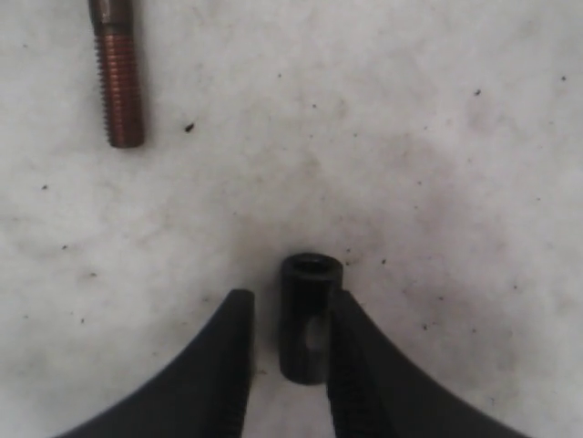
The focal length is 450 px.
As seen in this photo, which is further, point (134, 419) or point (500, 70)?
point (500, 70)

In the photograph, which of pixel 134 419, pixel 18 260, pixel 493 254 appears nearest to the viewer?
pixel 134 419

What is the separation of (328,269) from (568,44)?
0.099m

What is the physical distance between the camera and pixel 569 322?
15.9cm

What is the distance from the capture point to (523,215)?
0.146m

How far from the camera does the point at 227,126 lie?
0.123 metres

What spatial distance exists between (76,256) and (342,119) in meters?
0.084

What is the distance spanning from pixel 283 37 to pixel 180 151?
0.136 feet

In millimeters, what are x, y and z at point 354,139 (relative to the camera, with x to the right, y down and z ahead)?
(18, -18, 130)

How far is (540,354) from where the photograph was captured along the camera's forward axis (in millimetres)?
160

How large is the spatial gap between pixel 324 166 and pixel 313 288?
1.39 inches

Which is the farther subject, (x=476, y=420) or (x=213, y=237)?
(x=213, y=237)

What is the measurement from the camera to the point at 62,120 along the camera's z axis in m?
0.116

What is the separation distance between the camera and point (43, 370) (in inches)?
5.12

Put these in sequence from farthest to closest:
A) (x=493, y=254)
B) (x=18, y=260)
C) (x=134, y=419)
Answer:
(x=493, y=254) → (x=18, y=260) → (x=134, y=419)

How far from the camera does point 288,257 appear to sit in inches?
5.23

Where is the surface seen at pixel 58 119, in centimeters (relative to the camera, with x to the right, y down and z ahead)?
(-6.0, -2.0, 11.6)

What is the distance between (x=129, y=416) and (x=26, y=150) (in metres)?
0.082

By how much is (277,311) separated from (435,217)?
5.8 cm

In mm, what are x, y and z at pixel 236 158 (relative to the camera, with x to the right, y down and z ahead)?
(-16, -12, 126)

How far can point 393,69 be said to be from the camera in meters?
0.128

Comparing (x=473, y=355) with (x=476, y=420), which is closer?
(x=476, y=420)

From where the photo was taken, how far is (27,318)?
126mm
